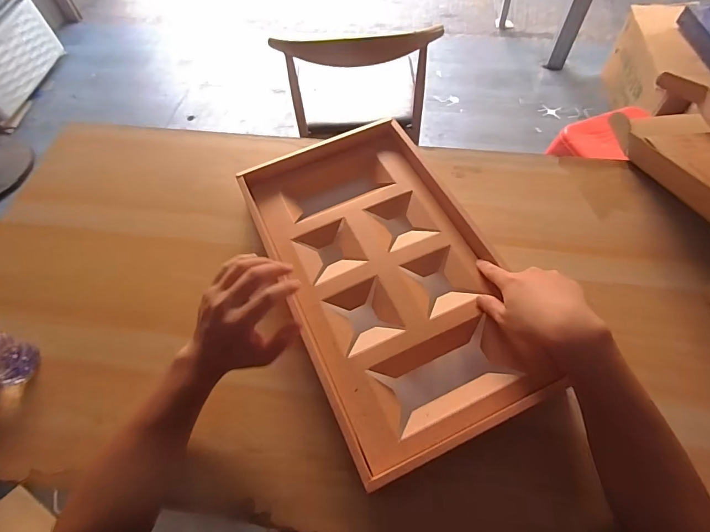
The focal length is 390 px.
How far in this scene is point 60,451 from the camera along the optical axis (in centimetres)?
49.6

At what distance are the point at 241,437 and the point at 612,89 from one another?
6.747 ft

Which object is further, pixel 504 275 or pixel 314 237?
pixel 314 237

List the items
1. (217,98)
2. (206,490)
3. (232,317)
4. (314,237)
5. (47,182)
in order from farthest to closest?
(217,98), (47,182), (314,237), (206,490), (232,317)

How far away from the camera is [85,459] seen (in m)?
0.500

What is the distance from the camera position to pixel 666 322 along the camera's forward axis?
536 millimetres

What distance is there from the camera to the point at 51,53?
7.045ft

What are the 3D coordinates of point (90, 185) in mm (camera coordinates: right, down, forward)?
(-468, -143, 685)

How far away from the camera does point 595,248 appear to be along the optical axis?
0.599 metres

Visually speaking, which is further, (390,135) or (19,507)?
(19,507)

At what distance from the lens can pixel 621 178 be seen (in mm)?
624

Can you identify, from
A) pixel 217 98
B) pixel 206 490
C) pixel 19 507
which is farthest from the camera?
pixel 217 98

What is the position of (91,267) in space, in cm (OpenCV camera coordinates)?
(-48.1, 0.3, 70.7)

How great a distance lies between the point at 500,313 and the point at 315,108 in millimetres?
1138

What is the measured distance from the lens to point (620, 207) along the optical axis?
60.3 centimetres

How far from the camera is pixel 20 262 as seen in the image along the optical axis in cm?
63.2

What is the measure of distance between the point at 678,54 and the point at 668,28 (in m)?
0.139

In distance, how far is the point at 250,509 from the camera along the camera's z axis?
436 millimetres

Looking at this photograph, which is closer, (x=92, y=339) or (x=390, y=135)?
(x=390, y=135)

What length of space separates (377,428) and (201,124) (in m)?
1.914

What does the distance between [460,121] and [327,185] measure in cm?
138.9

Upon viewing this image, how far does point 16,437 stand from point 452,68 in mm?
2197

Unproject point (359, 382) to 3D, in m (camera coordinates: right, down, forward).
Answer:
(0.006, 0.140, 0.461)
